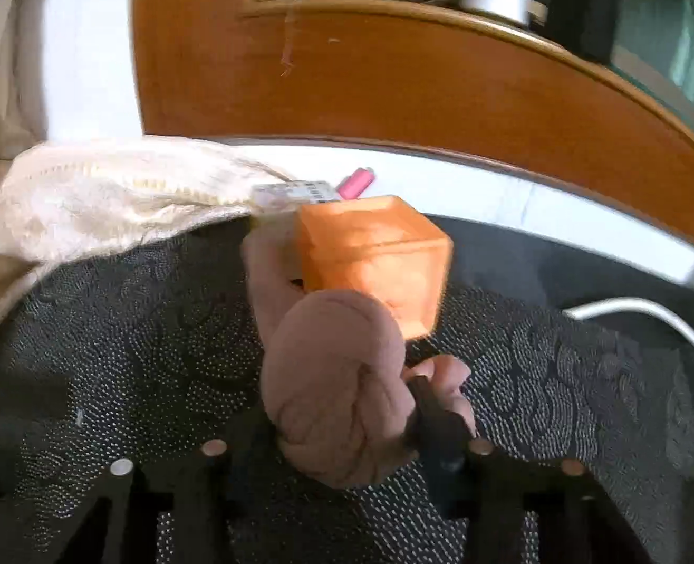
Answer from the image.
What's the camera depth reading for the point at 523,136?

7.8 inches.

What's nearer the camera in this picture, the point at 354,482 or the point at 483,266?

The point at 354,482.

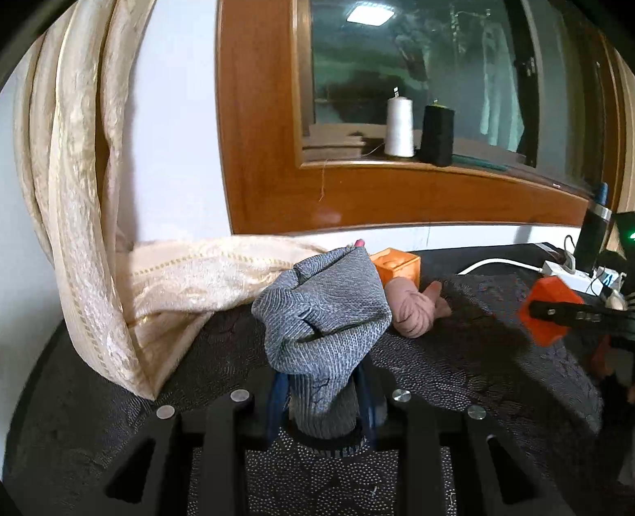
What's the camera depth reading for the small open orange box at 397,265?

11.5 inches.

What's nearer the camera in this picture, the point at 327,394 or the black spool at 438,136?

The point at 327,394.

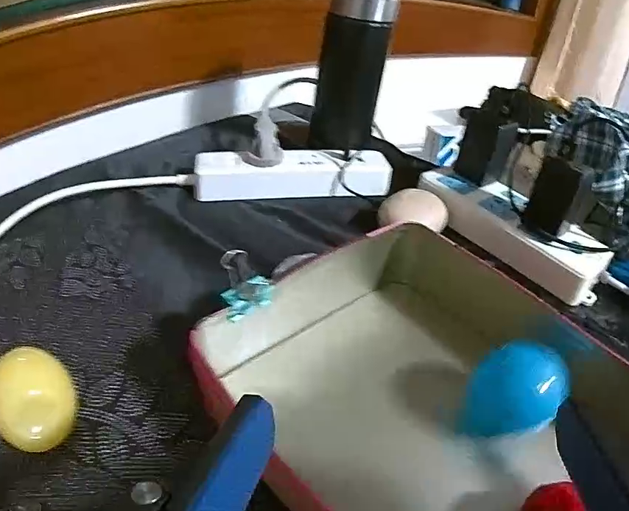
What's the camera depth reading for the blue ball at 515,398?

8.4 inches.

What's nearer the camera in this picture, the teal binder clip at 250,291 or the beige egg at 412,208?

The teal binder clip.

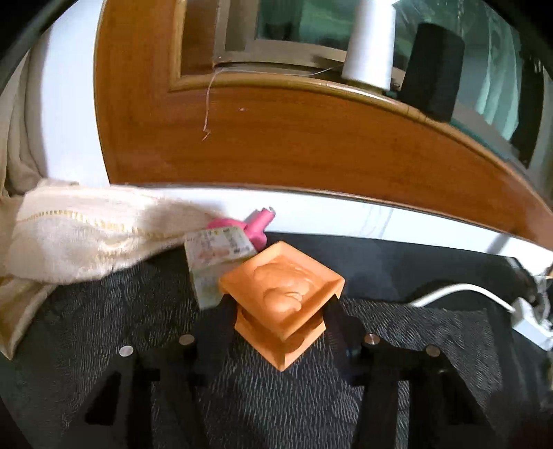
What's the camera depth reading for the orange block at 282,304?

4.2 inches.

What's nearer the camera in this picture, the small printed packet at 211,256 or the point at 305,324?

The point at 305,324.

